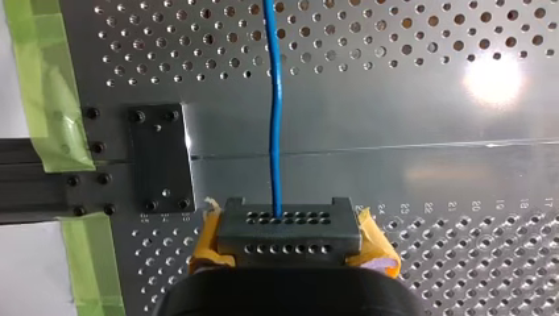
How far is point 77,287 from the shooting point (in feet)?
1.309

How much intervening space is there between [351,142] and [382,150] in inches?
1.10

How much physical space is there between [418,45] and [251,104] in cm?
14.4

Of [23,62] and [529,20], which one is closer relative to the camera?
[529,20]

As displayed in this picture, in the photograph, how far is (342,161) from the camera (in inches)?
13.62

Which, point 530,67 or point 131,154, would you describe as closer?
point 530,67

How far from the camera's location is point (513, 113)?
32.5 cm

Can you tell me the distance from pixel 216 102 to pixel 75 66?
12.5 cm

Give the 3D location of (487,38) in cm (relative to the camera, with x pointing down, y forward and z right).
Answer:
(-10.2, 31.3, 16.1)

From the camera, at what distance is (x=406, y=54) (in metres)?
0.324

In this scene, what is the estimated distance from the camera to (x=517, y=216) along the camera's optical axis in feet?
1.134

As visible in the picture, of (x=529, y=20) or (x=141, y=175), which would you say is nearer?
(x=529, y=20)

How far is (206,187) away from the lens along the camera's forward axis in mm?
362

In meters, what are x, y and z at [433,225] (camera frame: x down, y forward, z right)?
(0.050, 0.354, 0.135)

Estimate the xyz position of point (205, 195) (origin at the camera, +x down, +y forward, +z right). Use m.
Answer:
(0.024, 0.364, -0.070)

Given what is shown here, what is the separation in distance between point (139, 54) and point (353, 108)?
18.7 cm

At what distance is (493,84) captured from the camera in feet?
1.052

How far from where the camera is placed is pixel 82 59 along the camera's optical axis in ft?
1.121

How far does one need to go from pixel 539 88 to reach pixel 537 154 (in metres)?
0.054

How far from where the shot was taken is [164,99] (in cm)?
34.4

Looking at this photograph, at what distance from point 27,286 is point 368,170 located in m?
0.359
